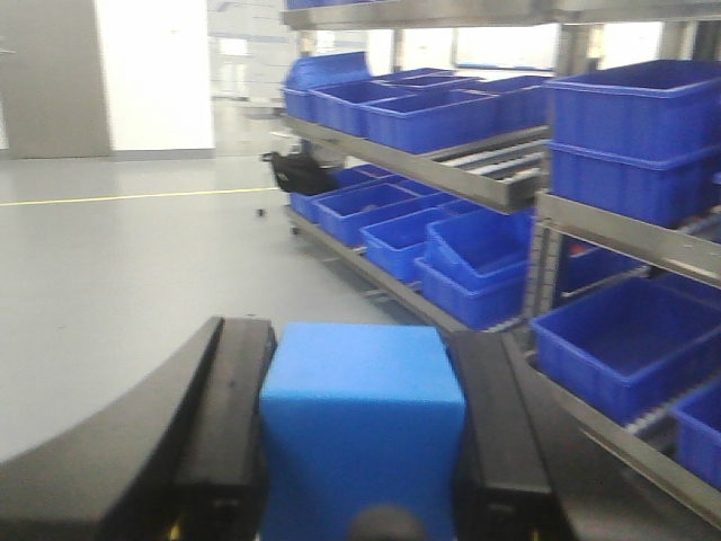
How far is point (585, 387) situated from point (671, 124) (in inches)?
26.61

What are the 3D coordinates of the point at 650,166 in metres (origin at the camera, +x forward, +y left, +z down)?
(1.086, -0.587, -0.153)

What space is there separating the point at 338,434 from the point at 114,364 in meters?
2.464

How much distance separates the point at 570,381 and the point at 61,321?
7.345 ft

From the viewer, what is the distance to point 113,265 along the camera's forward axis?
3.263 meters

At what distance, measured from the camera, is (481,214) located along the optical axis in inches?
86.22

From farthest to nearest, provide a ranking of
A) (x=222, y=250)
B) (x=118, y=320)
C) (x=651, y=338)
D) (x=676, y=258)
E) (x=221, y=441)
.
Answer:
(x=222, y=250)
(x=118, y=320)
(x=651, y=338)
(x=676, y=258)
(x=221, y=441)

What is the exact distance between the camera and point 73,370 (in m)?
2.249

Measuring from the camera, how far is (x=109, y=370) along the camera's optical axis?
7.452ft

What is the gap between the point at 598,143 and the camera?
3.940 ft

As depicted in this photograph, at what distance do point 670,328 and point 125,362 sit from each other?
200.0 cm

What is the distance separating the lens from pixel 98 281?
120.49 inches

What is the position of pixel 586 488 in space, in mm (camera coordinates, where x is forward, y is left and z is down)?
(72, -31, 31)

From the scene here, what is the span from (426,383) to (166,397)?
4.1cm

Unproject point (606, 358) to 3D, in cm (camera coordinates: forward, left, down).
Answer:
(154.5, -71.4, 31.3)

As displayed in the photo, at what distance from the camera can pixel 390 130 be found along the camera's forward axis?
6.637 ft

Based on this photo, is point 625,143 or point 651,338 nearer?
point 625,143

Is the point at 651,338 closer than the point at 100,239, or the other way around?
the point at 651,338

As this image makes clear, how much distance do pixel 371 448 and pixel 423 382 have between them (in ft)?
0.044

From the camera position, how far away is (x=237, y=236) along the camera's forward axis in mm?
3758

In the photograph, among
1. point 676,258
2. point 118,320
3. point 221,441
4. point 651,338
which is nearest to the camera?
point 221,441

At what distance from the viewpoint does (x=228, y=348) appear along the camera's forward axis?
0.103 metres

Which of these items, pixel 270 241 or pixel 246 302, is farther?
pixel 270 241
